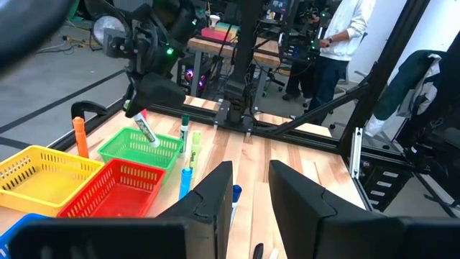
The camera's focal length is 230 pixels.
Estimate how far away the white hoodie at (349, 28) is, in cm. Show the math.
Real span ≈ 27.4 cm
Edge pixels: (331, 20), (363, 34)
Span in the image = √((363 − 331)² + (34 − 20)²) = 35 px
Distance from the camera = focal length × real span / span in the image = 230 × 27.4 / 35 = 180.1 cm
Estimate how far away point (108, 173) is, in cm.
44.6
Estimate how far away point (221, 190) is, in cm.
7.5
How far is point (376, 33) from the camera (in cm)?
353.3
